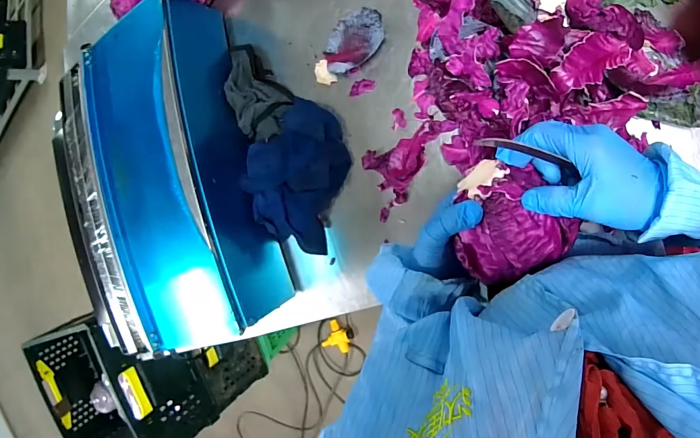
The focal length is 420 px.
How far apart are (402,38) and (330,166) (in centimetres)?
20.3

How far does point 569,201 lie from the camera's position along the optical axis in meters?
0.27

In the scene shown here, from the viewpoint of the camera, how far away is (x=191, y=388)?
3.106 feet

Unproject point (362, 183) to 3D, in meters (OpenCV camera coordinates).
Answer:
(0.016, -0.049, 0.576)

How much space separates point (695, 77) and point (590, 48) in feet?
0.52

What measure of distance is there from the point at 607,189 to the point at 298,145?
1.276ft

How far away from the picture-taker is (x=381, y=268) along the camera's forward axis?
370 mm

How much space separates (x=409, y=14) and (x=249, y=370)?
3.429 feet

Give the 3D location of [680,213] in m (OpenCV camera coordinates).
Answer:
(0.222, -0.011, 0.217)

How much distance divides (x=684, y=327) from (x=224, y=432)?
1962 mm

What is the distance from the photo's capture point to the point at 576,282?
25.1cm

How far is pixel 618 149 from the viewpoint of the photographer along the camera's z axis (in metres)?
0.25

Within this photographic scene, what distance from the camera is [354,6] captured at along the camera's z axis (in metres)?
0.54

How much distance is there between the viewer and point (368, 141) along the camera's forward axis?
56.8cm

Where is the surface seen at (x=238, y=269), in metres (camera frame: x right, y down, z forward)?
(-0.153, 0.065, 0.548)

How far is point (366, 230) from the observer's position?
0.59m

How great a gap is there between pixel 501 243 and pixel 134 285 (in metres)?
0.49

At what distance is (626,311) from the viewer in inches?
7.55
